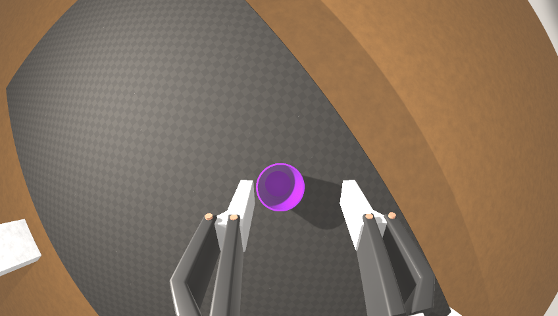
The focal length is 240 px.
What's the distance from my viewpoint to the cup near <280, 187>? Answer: 0.502 m from the camera.
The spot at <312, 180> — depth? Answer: Looks like 0.510 m.
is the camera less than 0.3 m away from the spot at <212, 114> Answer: No
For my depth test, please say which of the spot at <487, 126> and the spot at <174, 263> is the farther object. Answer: The spot at <487, 126> sits farther back.
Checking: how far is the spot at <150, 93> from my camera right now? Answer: The depth is 0.495 m.
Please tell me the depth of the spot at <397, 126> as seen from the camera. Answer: It's 1.238 m away.
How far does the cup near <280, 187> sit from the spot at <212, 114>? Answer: My estimate is 0.219 m.
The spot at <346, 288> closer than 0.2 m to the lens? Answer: No
